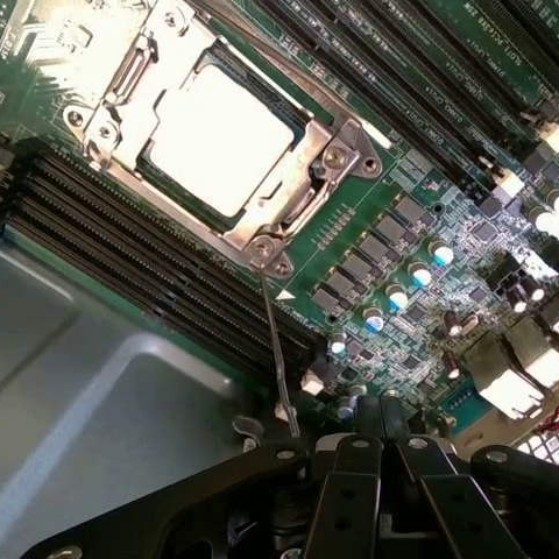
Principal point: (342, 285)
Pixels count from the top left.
<question>Relative to the camera, what is the 3D location of the cpu? Give three values in centimetres along the axes x right, y down, z forward.</question>
<answer>(-4.4, -5.3, 16.3)</answer>
<question>With axes x right, y down, z forward, give the vector in centimetres that goes from the camera to the thin metal lever.</question>
<answer>(-2.8, 2.8, 19.4)</answer>
